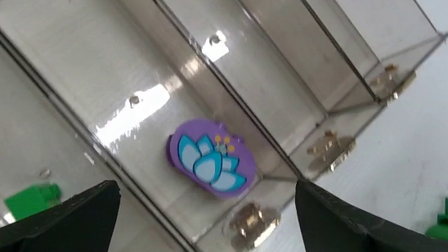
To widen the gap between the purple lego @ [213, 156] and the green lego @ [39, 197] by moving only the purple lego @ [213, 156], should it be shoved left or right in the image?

Right

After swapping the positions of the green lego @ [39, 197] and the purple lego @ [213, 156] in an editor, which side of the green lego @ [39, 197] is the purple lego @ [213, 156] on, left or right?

Left

